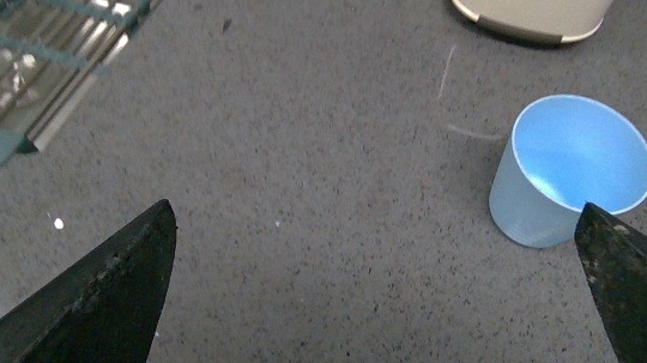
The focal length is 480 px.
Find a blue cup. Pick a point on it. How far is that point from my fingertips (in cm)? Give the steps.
Where the fingertips would meet: at (376, 219), depth: about 10.2 cm
Blue cup: at (574, 152), depth: about 31.3 cm
Forward = object depth - fingertip depth = 31.3 - 10.2 = 21.1 cm
Right of the fingertips: about 15.2 cm
Down from the fingertips: about -0.5 cm
Total distance = sqrt(forward^2 + right^2 + down^2) = sqrt(21.1^2 + 15.2^2 + (-0.5)^2) = 26.0 cm
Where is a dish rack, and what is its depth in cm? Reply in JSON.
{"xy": [38, 36], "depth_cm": 49.2}
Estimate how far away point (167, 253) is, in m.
0.10
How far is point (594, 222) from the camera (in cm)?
9.5
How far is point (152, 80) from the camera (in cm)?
40.5
